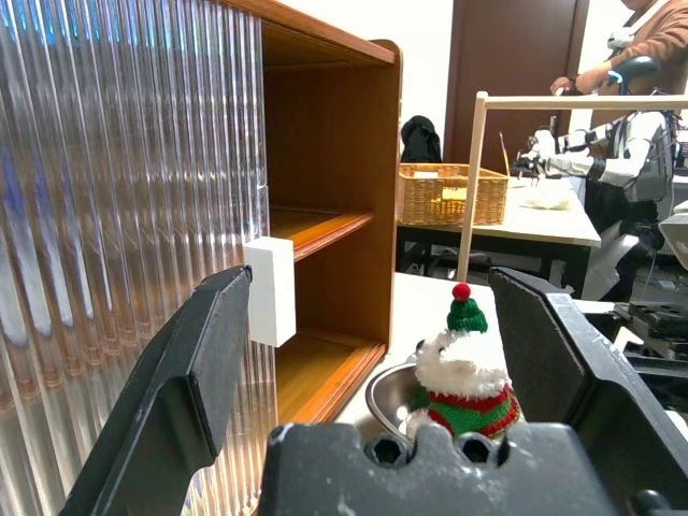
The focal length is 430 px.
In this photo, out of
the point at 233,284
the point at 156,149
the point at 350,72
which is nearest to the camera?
the point at 233,284

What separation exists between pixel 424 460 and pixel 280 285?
18.6 cm

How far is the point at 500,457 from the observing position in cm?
6.2

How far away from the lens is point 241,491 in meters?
0.266

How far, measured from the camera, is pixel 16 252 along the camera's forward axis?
14.1 centimetres

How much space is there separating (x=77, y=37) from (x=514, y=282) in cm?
16.6

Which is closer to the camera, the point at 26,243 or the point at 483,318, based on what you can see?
the point at 26,243

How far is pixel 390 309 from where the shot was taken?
0.495 metres

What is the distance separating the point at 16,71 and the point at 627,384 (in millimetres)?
183

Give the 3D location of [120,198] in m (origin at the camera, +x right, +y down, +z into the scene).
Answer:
(-0.092, -0.026, 0.173)

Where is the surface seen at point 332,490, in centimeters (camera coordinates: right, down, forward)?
(-0.2, 3.0, 5.6)

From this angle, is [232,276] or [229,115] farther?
[229,115]

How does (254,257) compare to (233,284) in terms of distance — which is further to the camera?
(254,257)

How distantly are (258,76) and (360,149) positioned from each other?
0.225 m

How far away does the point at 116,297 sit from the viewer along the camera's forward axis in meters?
0.176

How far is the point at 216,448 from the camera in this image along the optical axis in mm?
78

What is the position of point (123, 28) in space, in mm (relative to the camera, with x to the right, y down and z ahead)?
(-86, -90, 162)

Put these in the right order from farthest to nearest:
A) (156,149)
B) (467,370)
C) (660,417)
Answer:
(467,370)
(156,149)
(660,417)

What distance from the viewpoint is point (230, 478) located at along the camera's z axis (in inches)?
10.09

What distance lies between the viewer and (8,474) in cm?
15.0

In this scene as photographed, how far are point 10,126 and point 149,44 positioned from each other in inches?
2.63

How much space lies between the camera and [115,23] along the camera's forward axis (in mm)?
159

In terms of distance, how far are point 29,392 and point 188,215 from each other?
97mm
